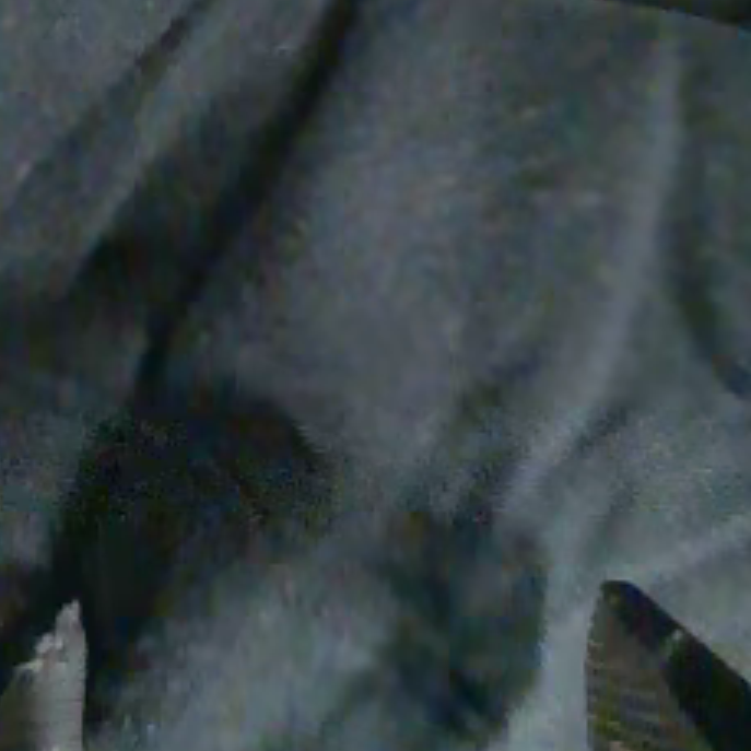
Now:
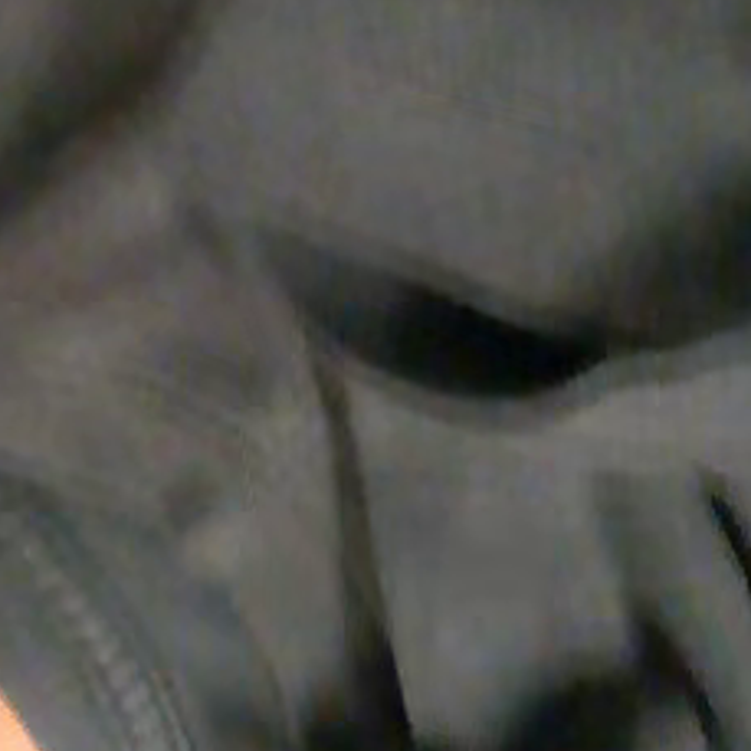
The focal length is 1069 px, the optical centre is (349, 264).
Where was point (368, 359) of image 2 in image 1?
out of view
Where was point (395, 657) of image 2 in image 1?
out of view
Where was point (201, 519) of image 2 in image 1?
out of view
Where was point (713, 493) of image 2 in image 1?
out of view
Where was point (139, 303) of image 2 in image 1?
out of view
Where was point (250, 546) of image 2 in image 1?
out of view
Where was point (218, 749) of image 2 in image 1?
out of view
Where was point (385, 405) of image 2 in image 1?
out of view
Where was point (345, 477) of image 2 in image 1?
out of view
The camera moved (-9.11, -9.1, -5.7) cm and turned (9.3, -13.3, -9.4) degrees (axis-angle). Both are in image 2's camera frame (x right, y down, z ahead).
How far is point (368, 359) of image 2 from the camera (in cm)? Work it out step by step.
Match in image 1: out of view, so can't triangulate
Estimated depth ≈ 16.6 cm
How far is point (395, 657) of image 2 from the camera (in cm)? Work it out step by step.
Match in image 1: out of view, so can't triangulate
Estimated depth ≈ 17.4 cm
